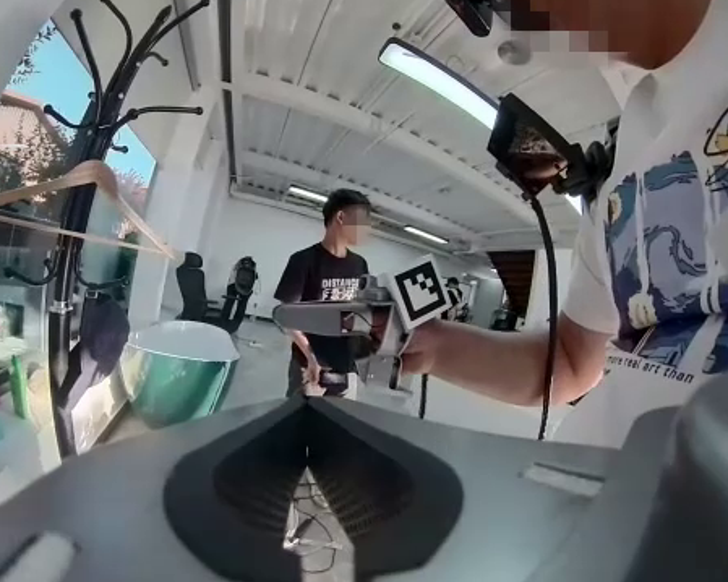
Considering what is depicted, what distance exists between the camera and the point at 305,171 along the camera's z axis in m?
3.524

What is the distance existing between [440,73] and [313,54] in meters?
0.983

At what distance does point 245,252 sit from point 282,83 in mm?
3023

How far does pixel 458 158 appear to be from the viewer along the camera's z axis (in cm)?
266.2

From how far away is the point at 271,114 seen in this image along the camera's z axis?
7.139 ft

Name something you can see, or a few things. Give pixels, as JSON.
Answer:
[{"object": "hanger", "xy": [55, 201]}, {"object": "rack", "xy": [65, 313]}]

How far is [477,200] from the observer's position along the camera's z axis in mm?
3609

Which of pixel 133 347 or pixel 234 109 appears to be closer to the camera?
pixel 133 347

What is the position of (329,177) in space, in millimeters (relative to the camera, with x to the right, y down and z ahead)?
(-497, -1834, 3695)

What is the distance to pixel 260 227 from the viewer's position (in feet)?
13.499

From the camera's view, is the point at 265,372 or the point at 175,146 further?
the point at 265,372

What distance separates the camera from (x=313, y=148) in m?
2.904

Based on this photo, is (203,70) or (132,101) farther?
(203,70)

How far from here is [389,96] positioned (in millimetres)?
1829

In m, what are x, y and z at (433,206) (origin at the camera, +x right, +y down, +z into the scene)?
(1.275, -1.477, 4.289)

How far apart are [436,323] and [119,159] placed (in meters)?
1.685

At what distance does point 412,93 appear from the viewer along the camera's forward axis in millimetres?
1753

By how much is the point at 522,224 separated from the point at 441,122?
284.2 centimetres
